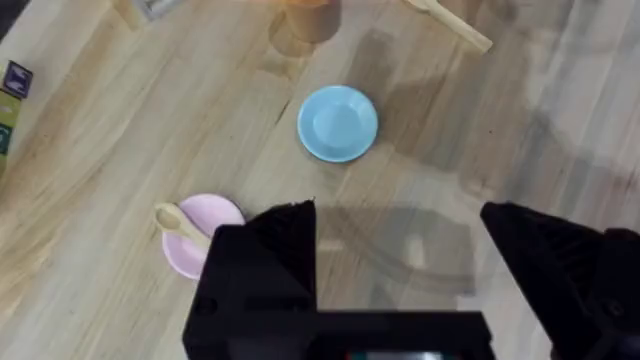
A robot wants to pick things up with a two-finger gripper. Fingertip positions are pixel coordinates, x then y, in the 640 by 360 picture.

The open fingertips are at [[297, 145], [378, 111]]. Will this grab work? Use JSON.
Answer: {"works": true}

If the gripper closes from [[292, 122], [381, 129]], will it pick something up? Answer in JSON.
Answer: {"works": true}

